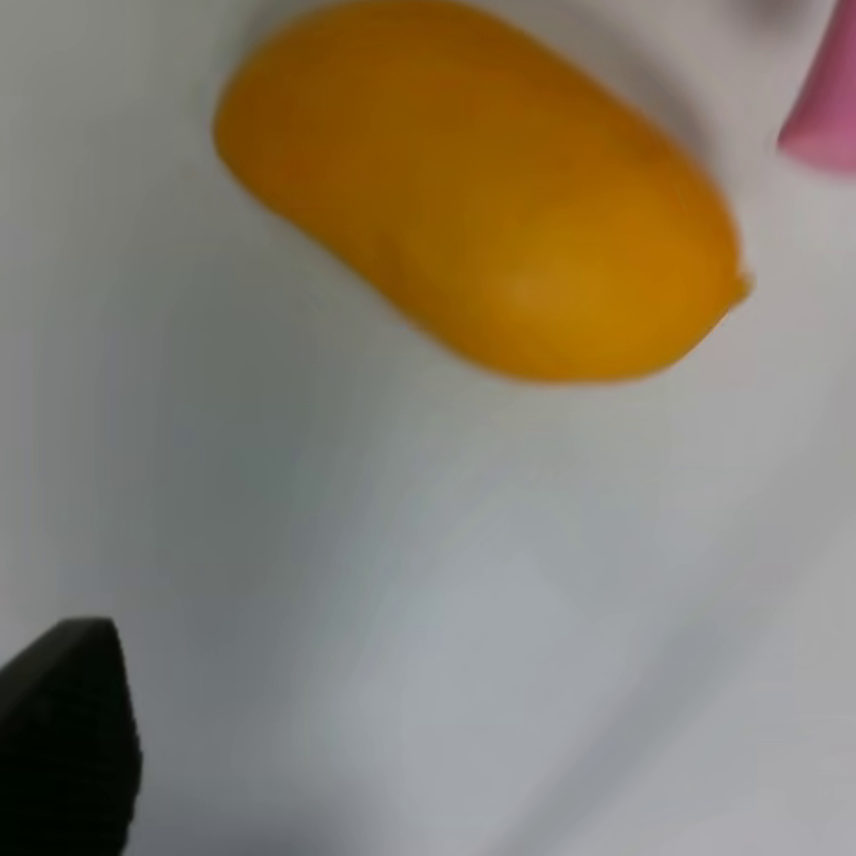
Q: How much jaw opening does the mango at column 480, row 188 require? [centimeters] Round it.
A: 7 cm
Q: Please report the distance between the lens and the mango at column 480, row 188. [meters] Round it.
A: 0.25 m
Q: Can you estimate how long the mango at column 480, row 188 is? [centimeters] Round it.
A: 12 cm
